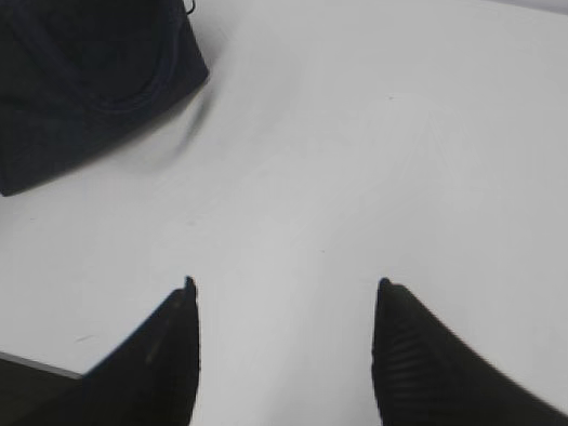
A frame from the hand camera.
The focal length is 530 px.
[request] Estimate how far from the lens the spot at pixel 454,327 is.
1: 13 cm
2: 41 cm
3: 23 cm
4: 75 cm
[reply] 2
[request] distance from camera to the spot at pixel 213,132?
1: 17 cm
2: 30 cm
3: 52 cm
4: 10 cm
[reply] 3
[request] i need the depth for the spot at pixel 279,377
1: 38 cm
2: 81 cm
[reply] 1
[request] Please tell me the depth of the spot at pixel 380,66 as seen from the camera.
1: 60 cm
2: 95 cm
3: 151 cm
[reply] 1
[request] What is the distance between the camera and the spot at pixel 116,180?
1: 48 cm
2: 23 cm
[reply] 1
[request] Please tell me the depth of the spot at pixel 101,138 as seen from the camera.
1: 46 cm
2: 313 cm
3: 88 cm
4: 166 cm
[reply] 1
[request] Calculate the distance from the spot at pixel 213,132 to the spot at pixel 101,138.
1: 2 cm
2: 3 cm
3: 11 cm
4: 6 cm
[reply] 3
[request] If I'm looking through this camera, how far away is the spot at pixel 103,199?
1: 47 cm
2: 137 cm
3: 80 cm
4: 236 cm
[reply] 1
